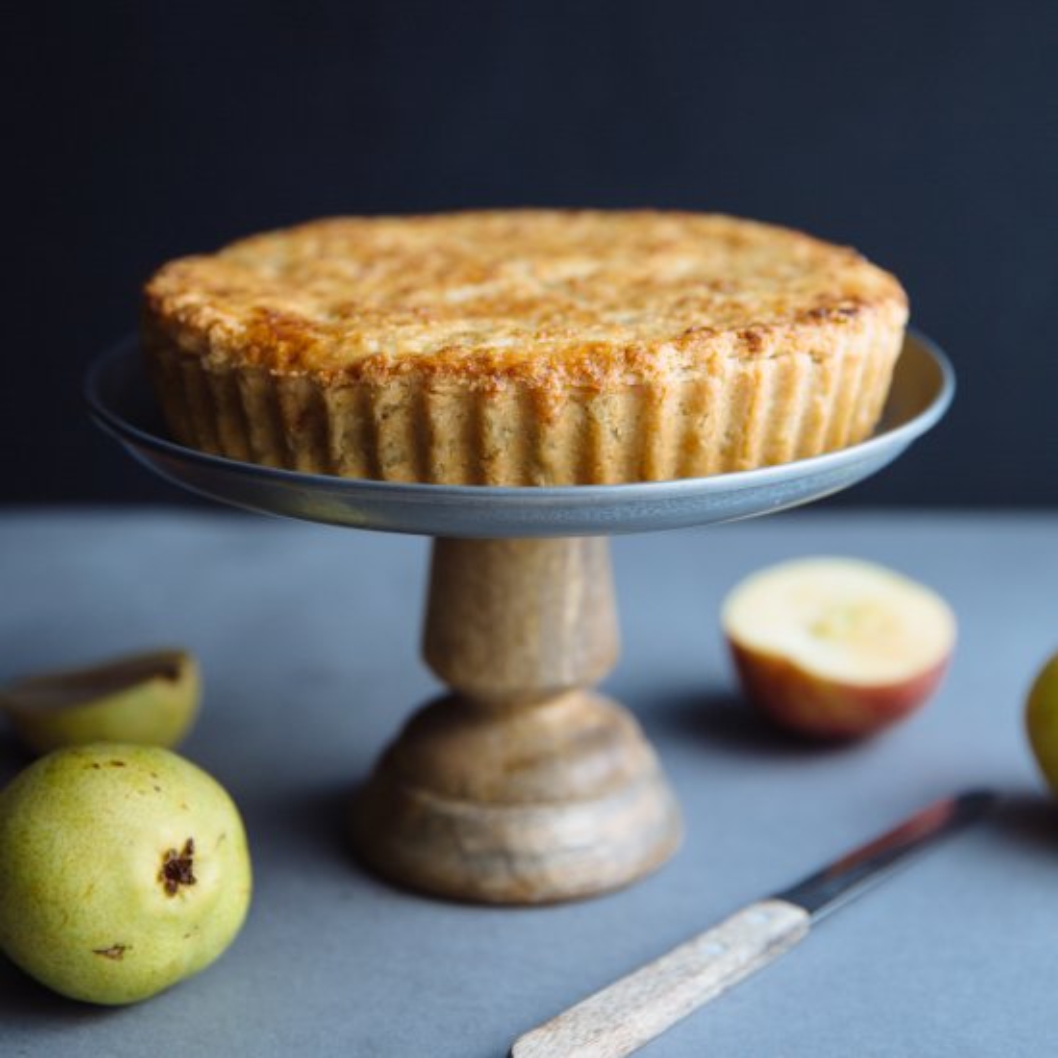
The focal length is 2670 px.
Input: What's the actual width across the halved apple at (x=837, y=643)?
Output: approx. 79 millimeters
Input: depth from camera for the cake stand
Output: approx. 834 millimeters
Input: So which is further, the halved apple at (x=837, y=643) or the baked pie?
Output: the halved apple
